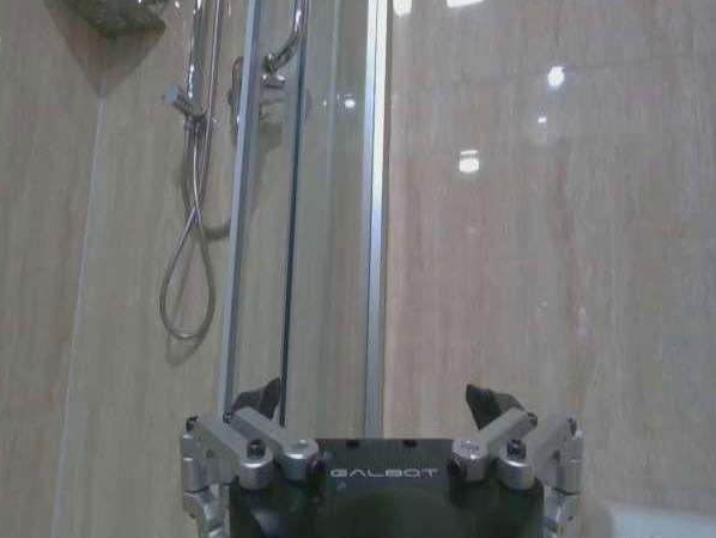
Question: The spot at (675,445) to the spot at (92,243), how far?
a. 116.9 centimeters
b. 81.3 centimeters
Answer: a

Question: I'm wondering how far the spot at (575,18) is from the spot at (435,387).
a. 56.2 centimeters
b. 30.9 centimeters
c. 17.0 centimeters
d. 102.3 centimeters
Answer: a

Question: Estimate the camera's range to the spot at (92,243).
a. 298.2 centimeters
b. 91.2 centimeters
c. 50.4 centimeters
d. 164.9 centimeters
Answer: b

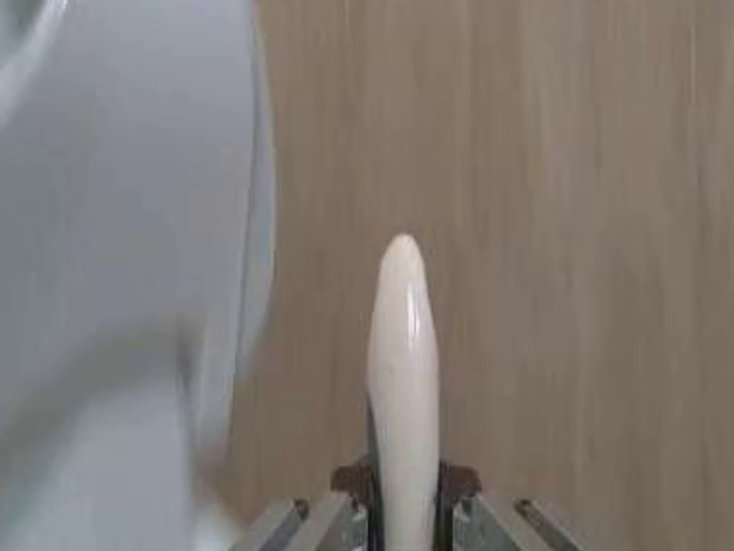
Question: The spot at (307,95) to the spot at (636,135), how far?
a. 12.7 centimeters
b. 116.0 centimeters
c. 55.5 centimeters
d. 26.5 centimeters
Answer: d

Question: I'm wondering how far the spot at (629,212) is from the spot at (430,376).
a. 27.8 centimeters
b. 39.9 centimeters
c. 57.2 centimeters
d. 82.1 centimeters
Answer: a

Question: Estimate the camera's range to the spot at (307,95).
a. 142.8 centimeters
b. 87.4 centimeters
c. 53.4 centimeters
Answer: c

